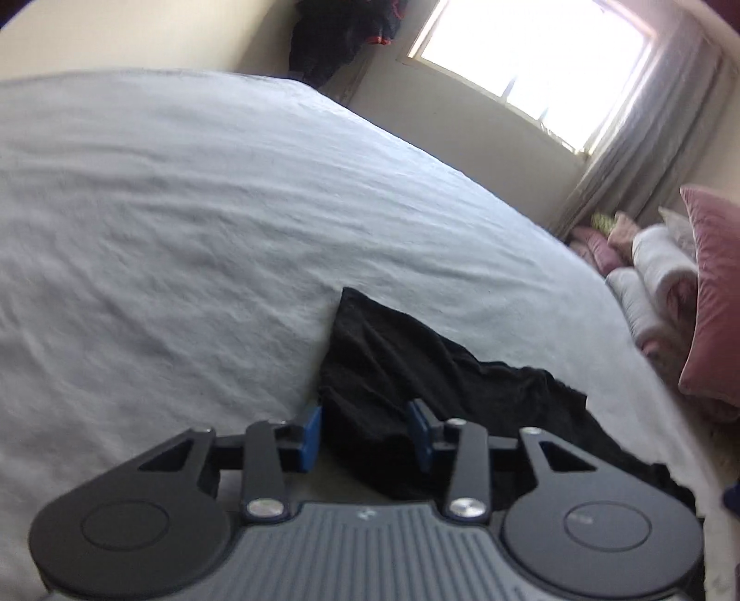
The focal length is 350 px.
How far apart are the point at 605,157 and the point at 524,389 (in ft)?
7.072

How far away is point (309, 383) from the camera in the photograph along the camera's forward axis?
0.557 feet

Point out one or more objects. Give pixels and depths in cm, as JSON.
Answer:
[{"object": "white bed sheet", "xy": [184, 230], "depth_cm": 20.9}, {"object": "black garment", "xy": [416, 370], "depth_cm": 20.1}]

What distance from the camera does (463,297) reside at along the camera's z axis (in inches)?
13.02

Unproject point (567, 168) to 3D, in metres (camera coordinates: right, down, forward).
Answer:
(1.312, -1.015, 1.800)

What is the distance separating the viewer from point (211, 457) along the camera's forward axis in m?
0.081

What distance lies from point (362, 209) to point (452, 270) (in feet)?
0.405

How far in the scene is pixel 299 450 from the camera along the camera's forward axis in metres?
0.096

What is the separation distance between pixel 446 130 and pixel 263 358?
7.554 feet

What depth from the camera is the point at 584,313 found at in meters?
0.559

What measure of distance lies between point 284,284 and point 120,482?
17.3 cm

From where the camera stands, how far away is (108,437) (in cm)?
10.0

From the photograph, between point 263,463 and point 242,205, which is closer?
point 263,463

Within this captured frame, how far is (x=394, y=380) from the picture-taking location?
0.186 m

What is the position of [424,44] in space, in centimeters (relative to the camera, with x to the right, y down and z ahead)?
(40.5, -192.8, 177.2)

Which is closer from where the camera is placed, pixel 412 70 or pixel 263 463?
pixel 263 463

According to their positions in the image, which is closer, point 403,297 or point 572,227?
point 403,297

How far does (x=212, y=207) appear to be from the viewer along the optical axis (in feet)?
0.807
